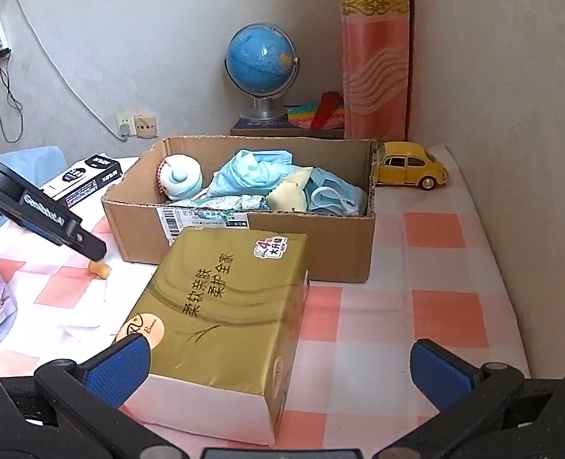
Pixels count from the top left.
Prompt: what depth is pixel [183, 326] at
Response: 21.3 cm

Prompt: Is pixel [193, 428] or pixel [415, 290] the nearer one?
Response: Pixel [193, 428]

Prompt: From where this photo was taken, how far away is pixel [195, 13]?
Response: 115.4 cm

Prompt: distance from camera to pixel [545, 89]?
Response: 23.4 cm

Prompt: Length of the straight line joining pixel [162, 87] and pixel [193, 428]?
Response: 131.7 cm

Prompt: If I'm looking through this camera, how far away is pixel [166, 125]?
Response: 139.8 cm

